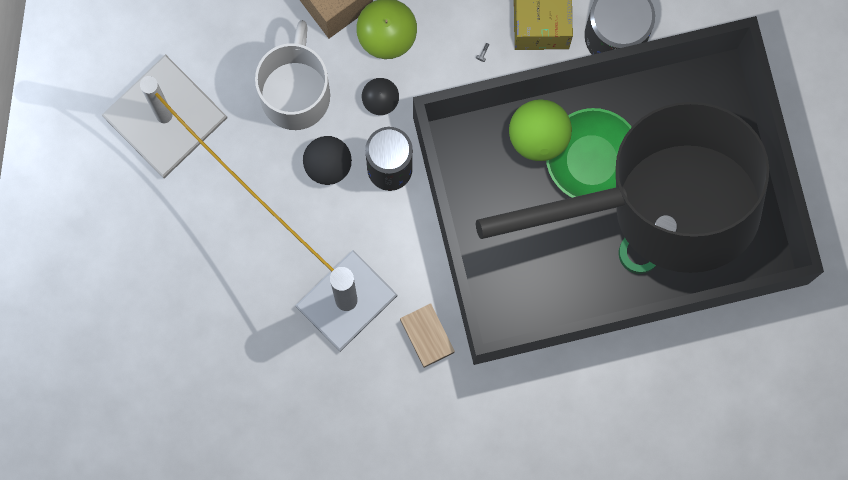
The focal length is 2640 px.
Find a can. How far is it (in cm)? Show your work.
Pixel: (618, 24)
Edge pixels: (585, 27), (652, 27)
Size in the image = 652 − 585 = 67 px
Actual size ≈ 7.7 cm
Depth = focal length × actual size ÷ size in the image = 2640 × 7.7 ÷ 67 = 303.4 cm
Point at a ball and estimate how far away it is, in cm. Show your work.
Pixel: (327, 160)
Edge pixels: (303, 160), (351, 160)
Size in the image = 351 − 303 = 48 px
Actual size ≈ 5.5 cm
Depth = focal length × actual size ÷ size in the image = 2640 × 5.5 ÷ 48 = 302.5 cm
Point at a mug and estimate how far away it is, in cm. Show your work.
Pixel: (293, 84)
Edge pixels: (276, 47), (310, 125)
Size in the image = √((310 − 276)² + (125 − 47)²) = 85 px
Actual size ≈ 10.0 cm
Depth = focal length × actual size ÷ size in the image = 2640 × 10.0 ÷ 85 = 310.6 cm
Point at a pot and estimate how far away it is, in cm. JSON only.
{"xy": [675, 180], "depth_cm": 302.9}
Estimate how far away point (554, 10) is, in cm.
303.5
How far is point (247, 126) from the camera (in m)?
3.091
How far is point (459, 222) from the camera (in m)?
3.073
